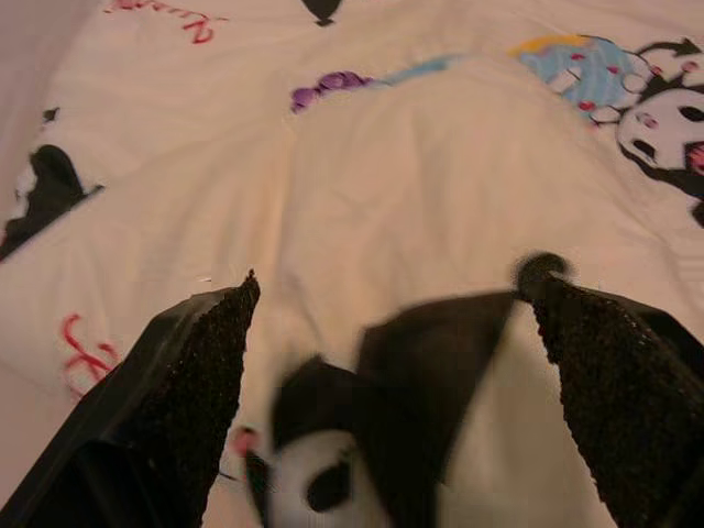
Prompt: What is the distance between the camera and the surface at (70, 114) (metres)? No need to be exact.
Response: I'd say 0.37 m.

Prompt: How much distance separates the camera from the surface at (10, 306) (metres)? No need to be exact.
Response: I'd estimate 0.25 m.

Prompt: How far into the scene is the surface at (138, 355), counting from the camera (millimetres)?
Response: Depth: 71 mm.

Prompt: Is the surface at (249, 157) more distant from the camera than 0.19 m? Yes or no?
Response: Yes.

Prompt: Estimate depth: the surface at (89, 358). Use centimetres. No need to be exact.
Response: 23 cm from the camera.

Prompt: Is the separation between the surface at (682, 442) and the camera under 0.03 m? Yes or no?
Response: No.

